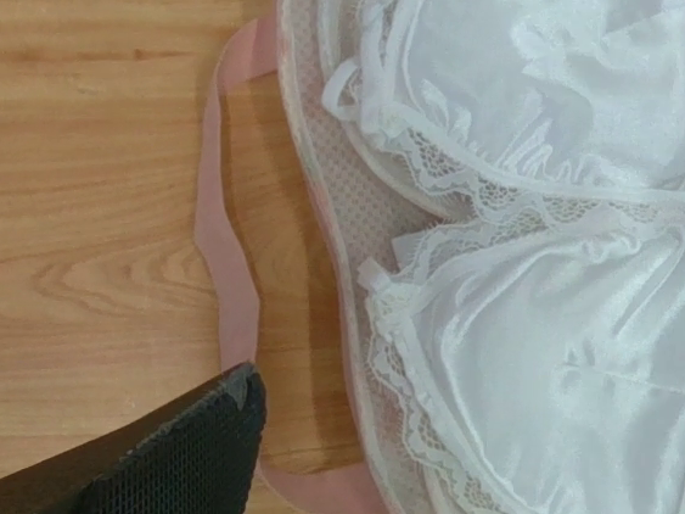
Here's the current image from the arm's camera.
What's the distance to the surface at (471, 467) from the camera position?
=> Approximately 27.6 cm
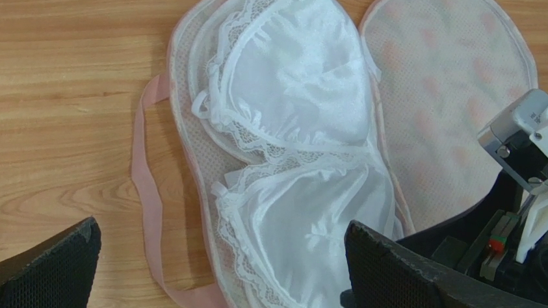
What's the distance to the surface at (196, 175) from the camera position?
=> Approximately 32.4 cm
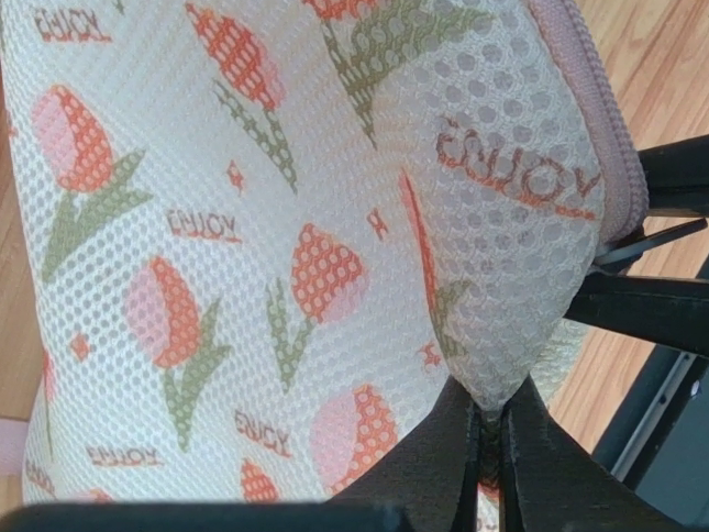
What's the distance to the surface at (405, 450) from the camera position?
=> Approximately 9.6 cm
